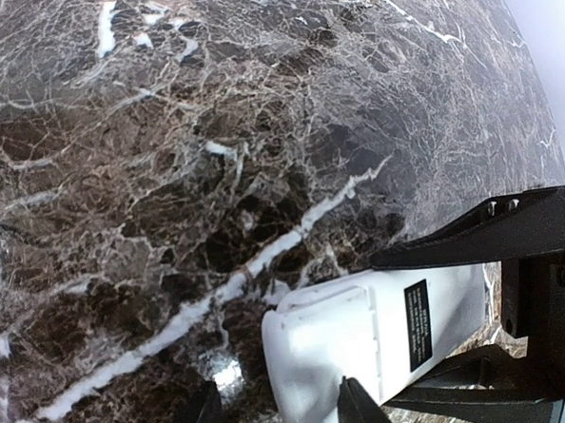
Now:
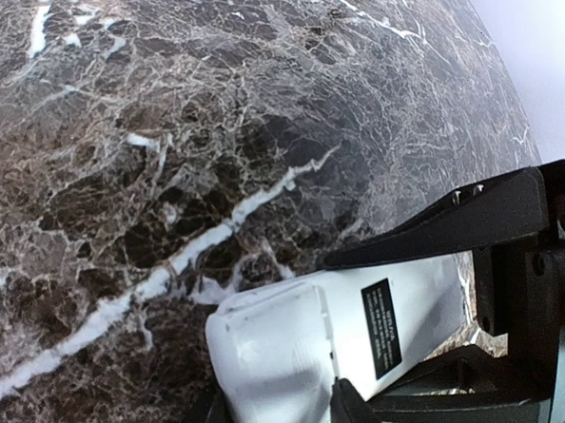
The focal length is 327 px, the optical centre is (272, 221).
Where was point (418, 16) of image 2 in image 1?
[459, 19]
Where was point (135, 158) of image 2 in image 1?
[214, 166]
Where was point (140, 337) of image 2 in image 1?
[217, 337]
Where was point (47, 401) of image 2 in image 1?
[126, 399]
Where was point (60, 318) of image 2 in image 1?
[143, 322]
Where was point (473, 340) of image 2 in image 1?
[493, 339]
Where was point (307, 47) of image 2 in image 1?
[364, 54]
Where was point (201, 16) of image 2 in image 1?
[267, 20]
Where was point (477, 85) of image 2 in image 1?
[509, 88]
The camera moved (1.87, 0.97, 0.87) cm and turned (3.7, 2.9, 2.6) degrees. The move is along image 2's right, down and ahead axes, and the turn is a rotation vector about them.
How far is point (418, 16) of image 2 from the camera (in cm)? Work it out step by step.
Match in image 1: (459, 19)
Lens distortion: too large to triangulate
Estimated depth ≈ 25.1 cm
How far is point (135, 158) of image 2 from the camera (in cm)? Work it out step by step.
Match in image 1: (214, 166)
Lens distortion: too large to triangulate
Estimated depth ≈ 9.7 cm
